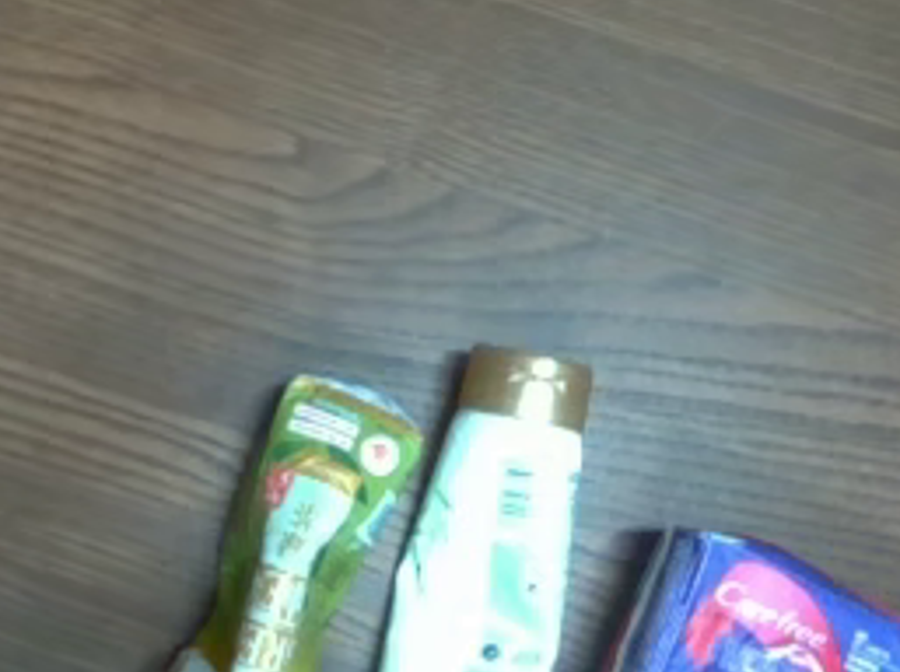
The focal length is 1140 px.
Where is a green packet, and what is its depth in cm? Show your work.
Pixel: (341, 446)
Edges: (226, 549), (341, 599)
Apparent size = √((341 − 226)² + (599 − 549)²) = 125 px
Actual size ≈ 4.5 cm
Distance = focal length × actual size ÷ apparent size = 1140 × 4.5 ÷ 125 = 41.0 cm
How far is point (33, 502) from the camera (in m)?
0.430
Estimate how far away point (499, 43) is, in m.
0.493
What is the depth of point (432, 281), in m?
0.467
